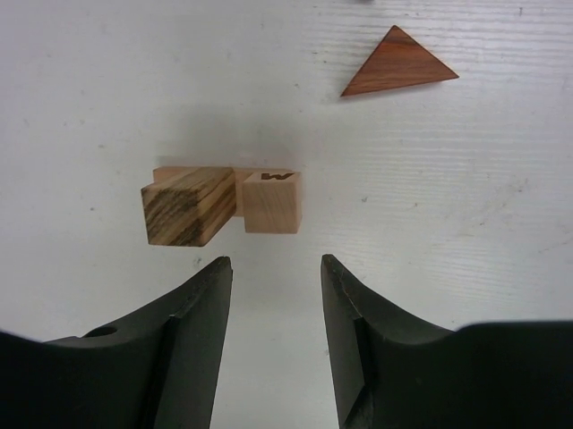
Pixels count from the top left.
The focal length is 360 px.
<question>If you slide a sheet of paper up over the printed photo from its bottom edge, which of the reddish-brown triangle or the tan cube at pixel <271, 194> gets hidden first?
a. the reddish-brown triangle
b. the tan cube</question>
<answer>b. the tan cube</answer>
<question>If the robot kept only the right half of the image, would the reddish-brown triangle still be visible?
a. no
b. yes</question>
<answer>b. yes</answer>
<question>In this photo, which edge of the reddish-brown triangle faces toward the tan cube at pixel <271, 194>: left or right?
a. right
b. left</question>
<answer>b. left</answer>
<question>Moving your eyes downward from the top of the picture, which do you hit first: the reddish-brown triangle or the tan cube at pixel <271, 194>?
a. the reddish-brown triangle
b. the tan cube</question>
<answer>a. the reddish-brown triangle</answer>
